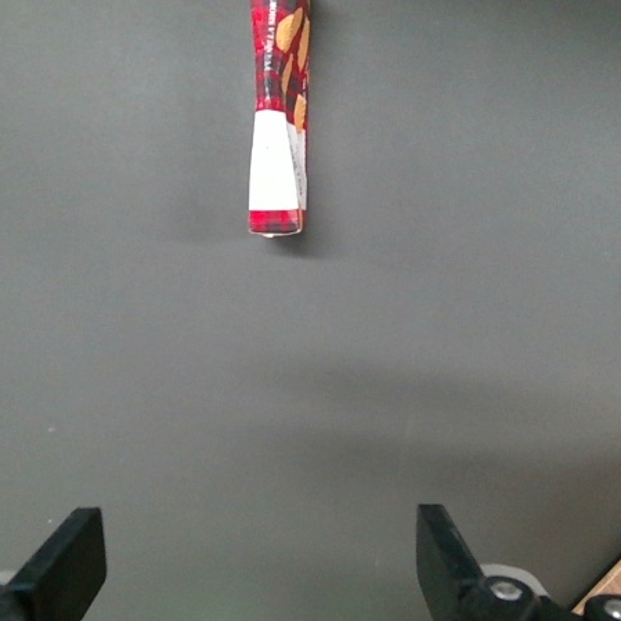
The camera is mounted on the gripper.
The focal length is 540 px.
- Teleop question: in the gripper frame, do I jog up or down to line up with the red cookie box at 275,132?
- Up.
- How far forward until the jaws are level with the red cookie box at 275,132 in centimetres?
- About 27 centimeters.
